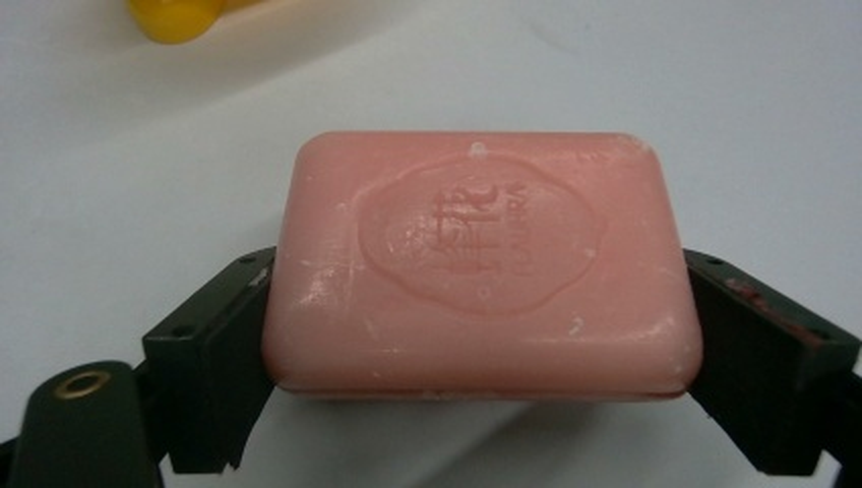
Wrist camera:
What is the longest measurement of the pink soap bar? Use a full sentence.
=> Judging from the image, the pink soap bar is about 7.1 centimeters long.
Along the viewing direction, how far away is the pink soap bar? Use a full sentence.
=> The photo places the pink soap bar at a depth of 7.4 centimeters.
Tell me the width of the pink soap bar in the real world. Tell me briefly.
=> The pink soap bar is approximately 4.9 centimeters in width.
